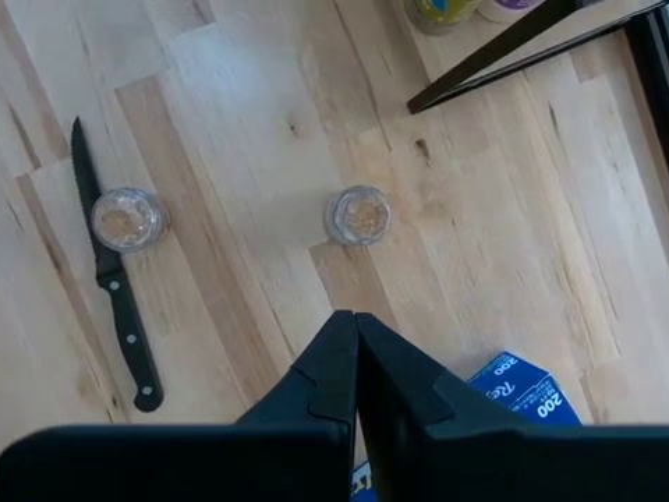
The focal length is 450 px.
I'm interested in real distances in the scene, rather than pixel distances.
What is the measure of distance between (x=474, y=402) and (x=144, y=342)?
0.30 meters

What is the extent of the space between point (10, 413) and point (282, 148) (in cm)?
27.4

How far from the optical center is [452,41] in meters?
0.31

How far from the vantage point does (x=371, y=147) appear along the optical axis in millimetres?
350

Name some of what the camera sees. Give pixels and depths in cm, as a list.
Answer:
- knife [116, 279]: 31.1 cm

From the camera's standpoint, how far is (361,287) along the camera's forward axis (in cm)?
35.4

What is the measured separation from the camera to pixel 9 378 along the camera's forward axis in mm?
307

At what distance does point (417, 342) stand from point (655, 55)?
0.991 feet

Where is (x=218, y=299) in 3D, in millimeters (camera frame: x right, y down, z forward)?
(-87, 36, 333)

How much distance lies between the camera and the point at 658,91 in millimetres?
385

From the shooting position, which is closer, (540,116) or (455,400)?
(455,400)

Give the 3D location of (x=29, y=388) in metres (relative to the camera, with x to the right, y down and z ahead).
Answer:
(-0.219, 0.099, 0.310)

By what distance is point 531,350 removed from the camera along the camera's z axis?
38.6cm

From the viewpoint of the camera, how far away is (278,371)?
13.56 inches

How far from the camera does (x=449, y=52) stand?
31.0 cm

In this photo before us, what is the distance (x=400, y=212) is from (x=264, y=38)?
0.17m

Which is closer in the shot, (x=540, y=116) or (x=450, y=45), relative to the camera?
(x=450, y=45)

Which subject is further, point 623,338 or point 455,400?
point 623,338
